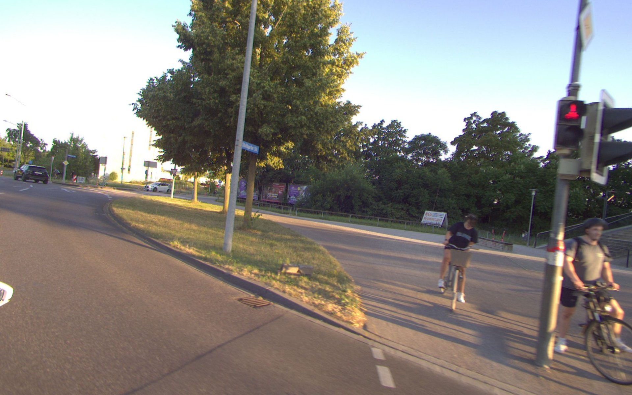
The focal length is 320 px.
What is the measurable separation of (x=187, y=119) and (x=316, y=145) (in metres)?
5.10

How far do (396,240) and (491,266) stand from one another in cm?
616

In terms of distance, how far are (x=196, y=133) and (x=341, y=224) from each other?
13708 mm

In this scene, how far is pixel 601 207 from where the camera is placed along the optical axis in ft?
125

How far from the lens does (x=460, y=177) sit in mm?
42227

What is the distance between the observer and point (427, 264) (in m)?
10.5

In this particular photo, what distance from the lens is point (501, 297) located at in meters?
7.14

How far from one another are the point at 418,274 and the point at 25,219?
11315 mm

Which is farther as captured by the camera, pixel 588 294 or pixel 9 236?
pixel 9 236

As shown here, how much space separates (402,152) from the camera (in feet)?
144

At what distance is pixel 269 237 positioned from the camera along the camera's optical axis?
41.3 ft

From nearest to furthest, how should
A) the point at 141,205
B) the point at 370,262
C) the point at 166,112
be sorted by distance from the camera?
the point at 370,262, the point at 166,112, the point at 141,205

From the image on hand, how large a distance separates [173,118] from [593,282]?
12.7 metres

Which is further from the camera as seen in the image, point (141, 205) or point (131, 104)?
point (141, 205)

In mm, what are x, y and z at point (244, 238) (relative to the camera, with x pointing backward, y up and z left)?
(-11603, -1094, 2627)

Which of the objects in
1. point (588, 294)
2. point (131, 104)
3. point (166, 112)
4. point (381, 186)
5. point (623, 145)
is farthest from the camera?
point (381, 186)

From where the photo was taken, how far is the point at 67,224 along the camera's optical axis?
31.0 ft

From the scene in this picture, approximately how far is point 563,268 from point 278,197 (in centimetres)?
4218

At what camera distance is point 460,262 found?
18.6ft

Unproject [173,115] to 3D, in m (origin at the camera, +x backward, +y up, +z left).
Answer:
(-12.20, 3.29, 5.39)

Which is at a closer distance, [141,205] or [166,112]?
[166,112]

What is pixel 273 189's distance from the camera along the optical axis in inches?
1793

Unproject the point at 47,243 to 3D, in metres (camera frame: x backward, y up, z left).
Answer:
(-6.81, -0.74, 5.66)
